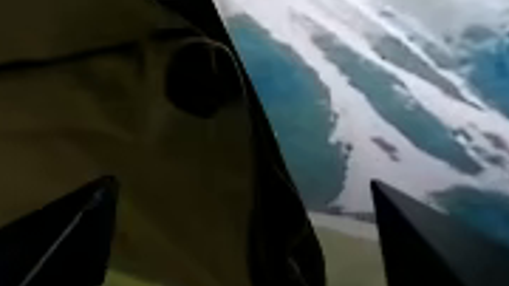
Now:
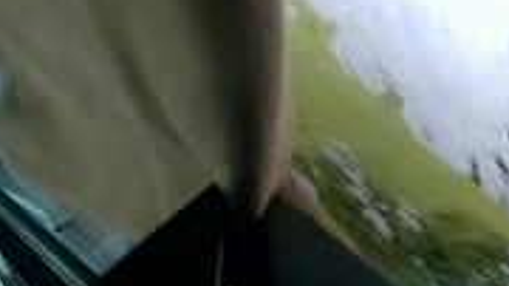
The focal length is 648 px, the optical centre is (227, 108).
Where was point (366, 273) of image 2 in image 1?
on the gripper
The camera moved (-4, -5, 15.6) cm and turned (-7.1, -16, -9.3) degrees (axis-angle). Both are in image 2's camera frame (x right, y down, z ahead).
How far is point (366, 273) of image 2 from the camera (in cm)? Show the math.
Match in image 1: it moves with the camera, so can't triangulate
Depth by eye ≈ 14.0 cm
